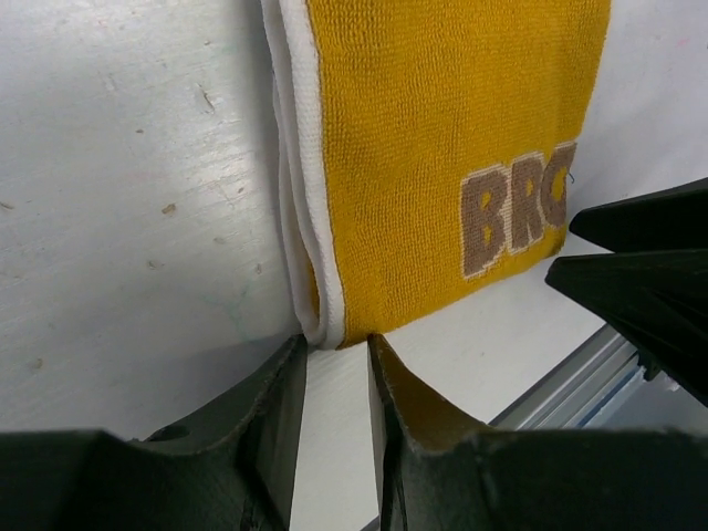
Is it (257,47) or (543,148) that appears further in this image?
(543,148)

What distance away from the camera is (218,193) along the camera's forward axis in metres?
0.117

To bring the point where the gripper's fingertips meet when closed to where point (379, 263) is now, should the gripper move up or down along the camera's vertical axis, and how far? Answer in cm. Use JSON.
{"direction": "up", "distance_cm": 2.6}

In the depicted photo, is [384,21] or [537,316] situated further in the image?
[537,316]

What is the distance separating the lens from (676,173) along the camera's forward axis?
11.05 inches

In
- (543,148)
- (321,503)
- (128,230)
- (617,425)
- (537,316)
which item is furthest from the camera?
(617,425)

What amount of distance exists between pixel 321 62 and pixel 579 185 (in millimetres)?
172

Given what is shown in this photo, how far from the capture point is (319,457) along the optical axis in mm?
177

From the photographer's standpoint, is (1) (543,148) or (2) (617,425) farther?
(2) (617,425)

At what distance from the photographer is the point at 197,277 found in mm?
121

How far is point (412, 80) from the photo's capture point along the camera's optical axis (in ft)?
0.371

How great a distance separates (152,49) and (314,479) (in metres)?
0.165

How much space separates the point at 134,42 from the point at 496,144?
0.350 ft

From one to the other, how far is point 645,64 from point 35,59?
253 mm

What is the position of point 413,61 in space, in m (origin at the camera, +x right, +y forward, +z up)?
(0.013, 0.111, 0.054)

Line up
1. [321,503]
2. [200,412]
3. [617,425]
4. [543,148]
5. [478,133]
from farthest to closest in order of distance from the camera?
1. [617,425]
2. [321,503]
3. [543,148]
4. [478,133]
5. [200,412]

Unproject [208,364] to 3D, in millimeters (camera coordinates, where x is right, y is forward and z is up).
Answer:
(-47, 133, -30)

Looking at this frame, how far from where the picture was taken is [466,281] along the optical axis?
0.158m

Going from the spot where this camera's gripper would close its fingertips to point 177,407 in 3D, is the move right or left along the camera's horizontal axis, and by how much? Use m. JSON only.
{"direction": "left", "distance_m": 0.048}

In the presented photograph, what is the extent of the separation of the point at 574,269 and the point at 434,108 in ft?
0.312

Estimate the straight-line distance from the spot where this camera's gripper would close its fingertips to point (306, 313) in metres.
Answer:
0.017

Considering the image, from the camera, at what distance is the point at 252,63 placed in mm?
110

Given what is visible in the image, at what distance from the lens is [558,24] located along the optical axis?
0.454ft

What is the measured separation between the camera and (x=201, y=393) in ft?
0.443

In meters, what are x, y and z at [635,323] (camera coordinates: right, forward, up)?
(0.111, 0.172, -0.022)

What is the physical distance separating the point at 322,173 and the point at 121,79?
0.050 m

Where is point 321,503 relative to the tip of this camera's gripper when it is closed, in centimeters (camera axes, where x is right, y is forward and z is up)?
(-0.9, 4.1, -7.9)
